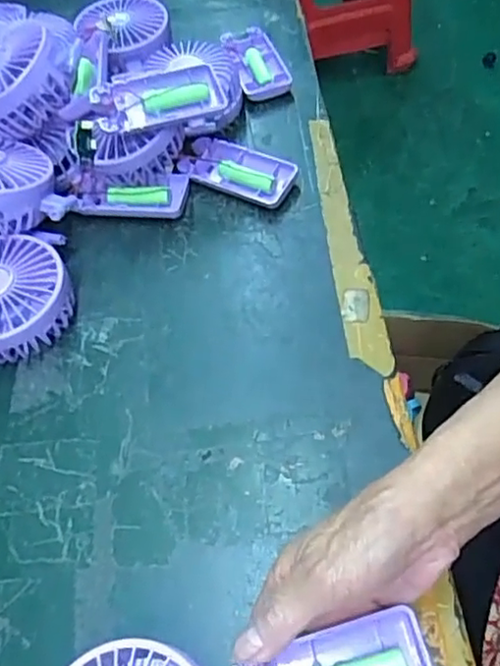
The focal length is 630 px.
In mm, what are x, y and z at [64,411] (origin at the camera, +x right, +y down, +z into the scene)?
(-121, 50, 423)

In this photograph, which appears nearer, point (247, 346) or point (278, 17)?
point (247, 346)

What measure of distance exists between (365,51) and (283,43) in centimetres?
123.8

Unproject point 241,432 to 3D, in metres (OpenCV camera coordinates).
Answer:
(-0.005, 0.062, 0.399)

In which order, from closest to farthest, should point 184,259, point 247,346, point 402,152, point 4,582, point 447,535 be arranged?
point 447,535 → point 4,582 → point 247,346 → point 184,259 → point 402,152

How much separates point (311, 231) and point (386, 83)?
4.541 feet

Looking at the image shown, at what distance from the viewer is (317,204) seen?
49.0 centimetres

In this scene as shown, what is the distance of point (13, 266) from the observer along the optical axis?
0.43 meters

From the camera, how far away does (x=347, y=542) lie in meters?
0.28

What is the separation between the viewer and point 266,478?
1.253 ft

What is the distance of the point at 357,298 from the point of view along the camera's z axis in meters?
0.44

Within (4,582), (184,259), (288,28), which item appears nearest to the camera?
(4,582)

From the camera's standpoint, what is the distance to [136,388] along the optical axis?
427 mm

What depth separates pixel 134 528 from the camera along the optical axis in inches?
14.85

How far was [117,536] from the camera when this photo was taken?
1.231 feet

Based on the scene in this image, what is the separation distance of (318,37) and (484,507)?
1.60 meters

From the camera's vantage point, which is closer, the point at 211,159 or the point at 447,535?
the point at 447,535

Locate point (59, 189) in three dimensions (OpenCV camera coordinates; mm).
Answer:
(-152, -116, 511)

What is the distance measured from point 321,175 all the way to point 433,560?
1.049 ft

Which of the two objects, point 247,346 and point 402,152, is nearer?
point 247,346

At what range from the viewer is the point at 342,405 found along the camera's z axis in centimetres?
40.1

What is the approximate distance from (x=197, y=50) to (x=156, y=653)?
1.523 ft

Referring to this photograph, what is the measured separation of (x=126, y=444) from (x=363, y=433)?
149 millimetres
